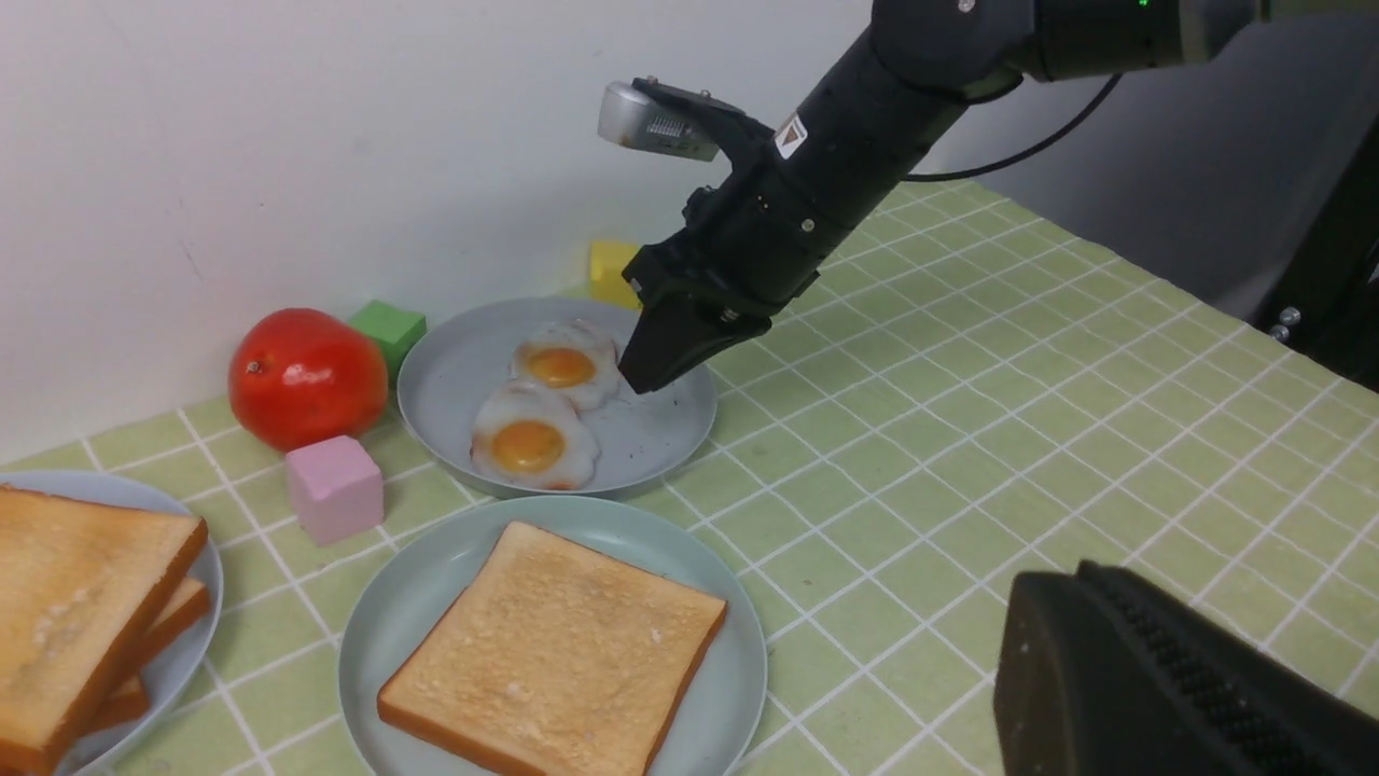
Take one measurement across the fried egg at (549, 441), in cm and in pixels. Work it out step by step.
Actual span ≈ 7.8 cm
Endpoints: (475, 417), (596, 457)
Span in pixels = √((596 - 475)² + (457 - 417)²) = 127 px
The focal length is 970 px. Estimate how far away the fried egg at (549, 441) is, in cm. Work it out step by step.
Distance = focal length · actual span / span in pixels = 970 · 7.8 / 127 = 59.6 cm
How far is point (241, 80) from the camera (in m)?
0.507
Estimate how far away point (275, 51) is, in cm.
51.0
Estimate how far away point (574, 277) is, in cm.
73.7
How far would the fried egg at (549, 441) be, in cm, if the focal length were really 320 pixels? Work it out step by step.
Distance = focal length · actual span / span in pixels = 320 · 7.8 / 127 = 19.7 cm
